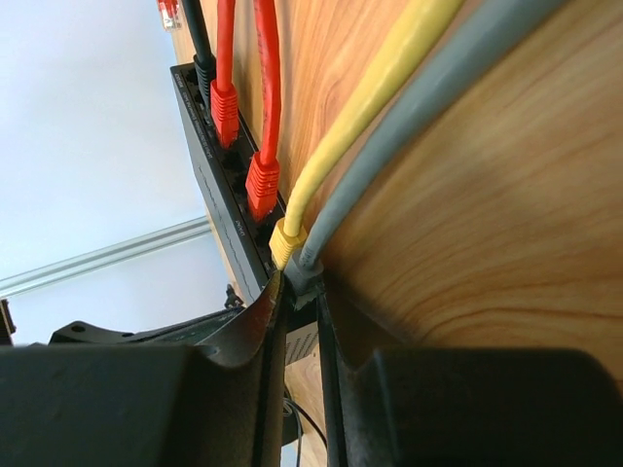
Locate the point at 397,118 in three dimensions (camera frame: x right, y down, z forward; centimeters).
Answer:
(1.6, -2.0, 6.6)

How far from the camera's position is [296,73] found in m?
0.112

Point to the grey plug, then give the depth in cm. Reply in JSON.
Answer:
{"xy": [305, 275], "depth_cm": 12.7}

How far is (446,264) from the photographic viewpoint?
0.243ft

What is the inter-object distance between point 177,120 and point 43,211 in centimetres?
25.0

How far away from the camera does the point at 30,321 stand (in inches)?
28.11

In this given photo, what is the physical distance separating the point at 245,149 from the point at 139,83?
0.301m

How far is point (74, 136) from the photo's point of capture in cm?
43.4

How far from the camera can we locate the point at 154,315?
759 mm

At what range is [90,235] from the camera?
26.33 inches

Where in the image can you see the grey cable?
(430, 89)

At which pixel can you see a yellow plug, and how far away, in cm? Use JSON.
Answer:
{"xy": [283, 239], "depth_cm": 13.1}

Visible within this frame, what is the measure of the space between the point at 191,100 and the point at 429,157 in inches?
6.14

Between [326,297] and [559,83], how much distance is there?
83mm

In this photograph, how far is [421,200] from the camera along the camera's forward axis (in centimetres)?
7.5

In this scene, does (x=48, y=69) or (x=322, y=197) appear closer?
(x=322, y=197)

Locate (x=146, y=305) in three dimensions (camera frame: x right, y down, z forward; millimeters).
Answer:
(-326, 151, 761)

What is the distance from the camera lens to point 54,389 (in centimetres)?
3.2

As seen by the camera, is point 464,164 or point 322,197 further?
point 322,197

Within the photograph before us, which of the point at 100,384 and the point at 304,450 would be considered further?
the point at 304,450
